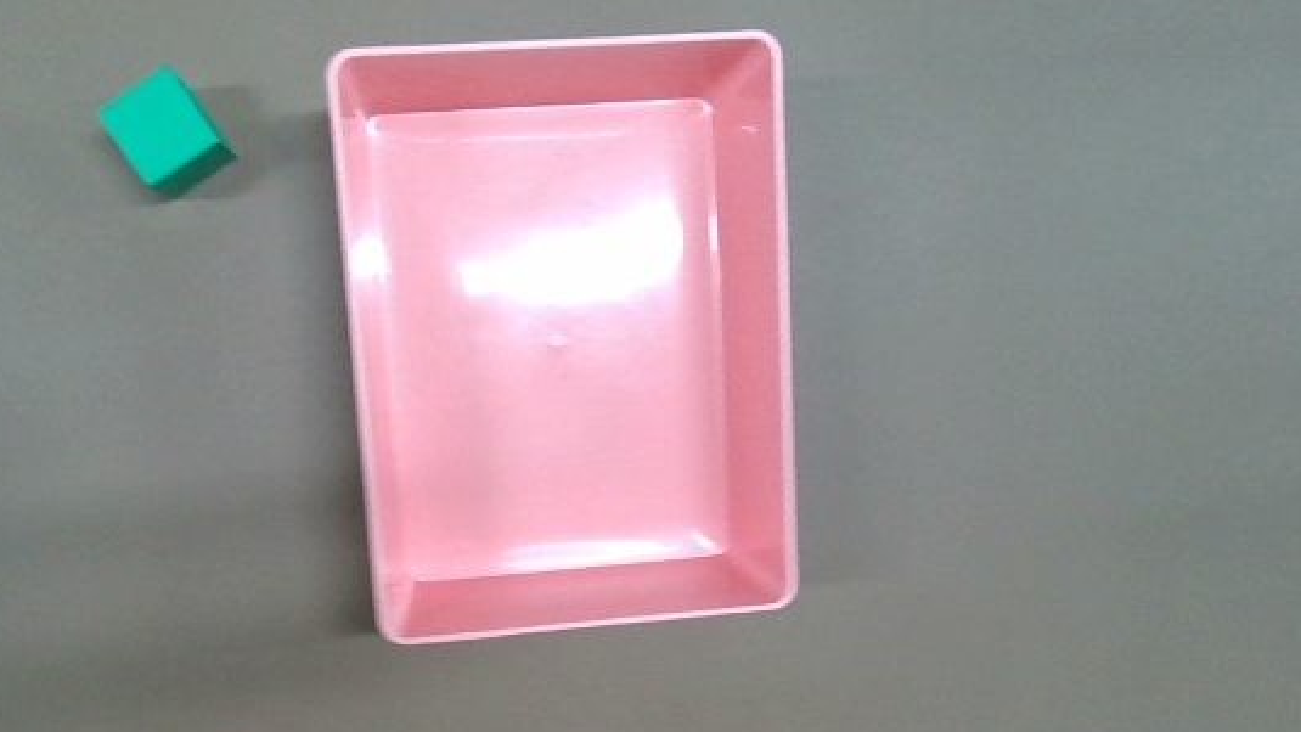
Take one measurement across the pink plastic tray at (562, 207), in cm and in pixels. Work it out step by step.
True span: about 32.3 cm
Opposite edges: (553, 42), (581, 623)
Span in the image = sqrt((581 - 553)^2 + (623 - 42)^2) = 582 px
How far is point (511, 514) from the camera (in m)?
0.62
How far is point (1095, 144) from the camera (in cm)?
61.8
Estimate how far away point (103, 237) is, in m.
0.57
